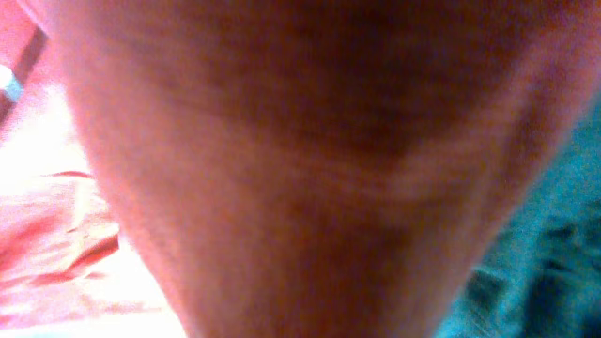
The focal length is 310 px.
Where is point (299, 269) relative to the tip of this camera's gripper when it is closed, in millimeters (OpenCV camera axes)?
(1, 3, 19)

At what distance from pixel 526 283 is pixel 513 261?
1.0 centimetres

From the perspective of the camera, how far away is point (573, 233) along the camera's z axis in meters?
0.120

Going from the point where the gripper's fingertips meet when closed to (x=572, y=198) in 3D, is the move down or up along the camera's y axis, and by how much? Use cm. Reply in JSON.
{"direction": "up", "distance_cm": 2.3}

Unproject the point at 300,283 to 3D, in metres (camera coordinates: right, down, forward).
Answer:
(0.001, 0.043, 0.113)

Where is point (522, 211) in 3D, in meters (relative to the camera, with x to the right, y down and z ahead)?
(0.089, 0.017, 0.120)

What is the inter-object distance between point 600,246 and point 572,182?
0.103 ft

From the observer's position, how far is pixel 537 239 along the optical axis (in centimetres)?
12.1

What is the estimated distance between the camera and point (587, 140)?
0.348 ft

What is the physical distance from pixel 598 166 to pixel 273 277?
0.125m

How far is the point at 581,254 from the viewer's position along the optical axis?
12.0 centimetres

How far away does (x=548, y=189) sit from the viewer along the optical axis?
0.115 meters

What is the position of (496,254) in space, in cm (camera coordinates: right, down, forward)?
(8.1, 3.6, 12.4)

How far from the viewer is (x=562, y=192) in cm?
11.5

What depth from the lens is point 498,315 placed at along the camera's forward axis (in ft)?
0.414

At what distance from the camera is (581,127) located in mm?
105

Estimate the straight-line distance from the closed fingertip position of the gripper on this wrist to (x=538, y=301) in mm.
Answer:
102

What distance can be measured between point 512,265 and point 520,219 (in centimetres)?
1.9

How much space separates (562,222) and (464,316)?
0.188 feet

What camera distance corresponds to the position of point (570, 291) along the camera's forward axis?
0.119 metres
